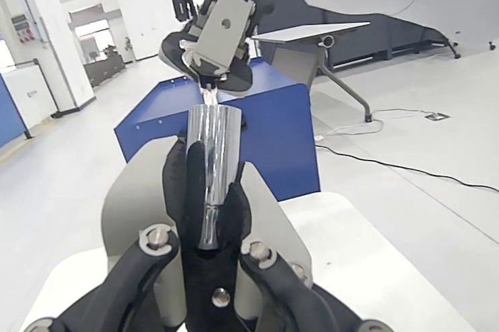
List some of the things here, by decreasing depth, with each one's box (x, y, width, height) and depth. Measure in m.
white partition panel: [3, 65, 54, 63], 5.412 m
white folding table: [255, 22, 118, 101], 2.472 m
blue box: [114, 58, 206, 143], 0.670 m

